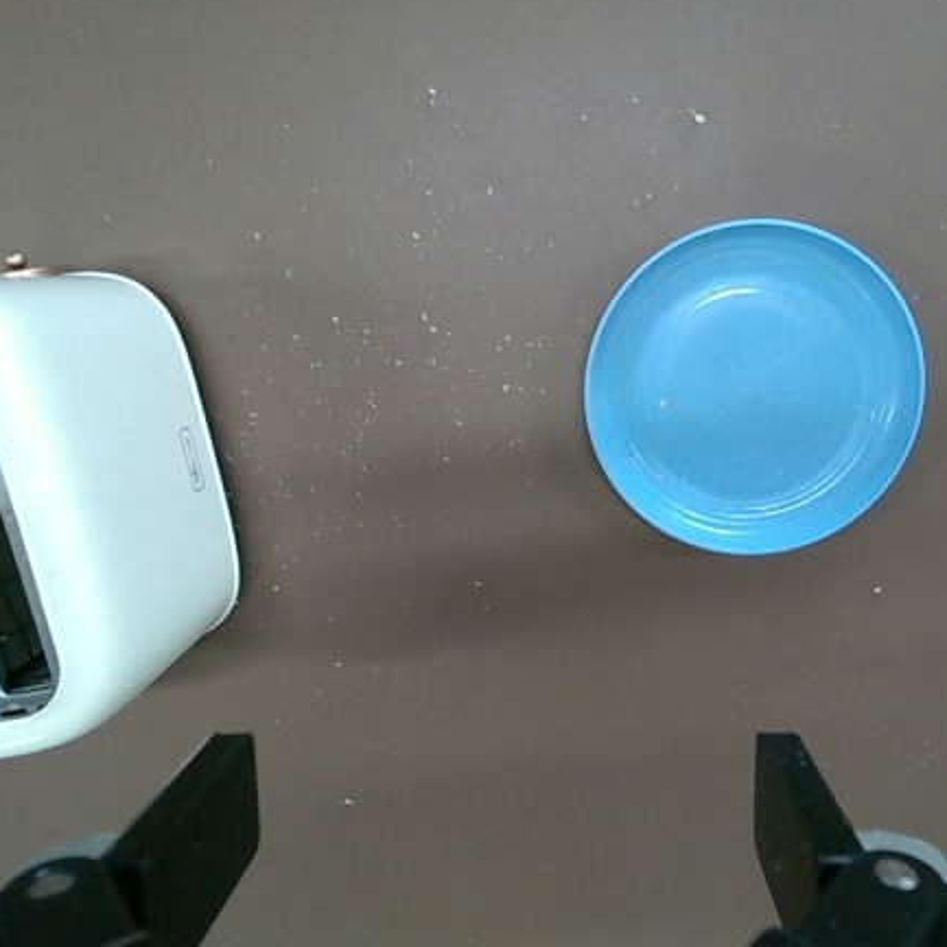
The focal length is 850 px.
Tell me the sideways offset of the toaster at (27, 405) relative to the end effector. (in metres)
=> 0.222 metres to the left
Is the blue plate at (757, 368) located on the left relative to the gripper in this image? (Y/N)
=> N
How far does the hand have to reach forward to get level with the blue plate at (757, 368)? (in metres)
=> 0.353 metres
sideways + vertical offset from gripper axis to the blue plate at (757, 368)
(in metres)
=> 0.127 metres to the right, then 0.069 metres up
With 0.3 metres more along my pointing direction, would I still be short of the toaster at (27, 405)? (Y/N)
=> N
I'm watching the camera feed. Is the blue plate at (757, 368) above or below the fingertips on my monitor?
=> above
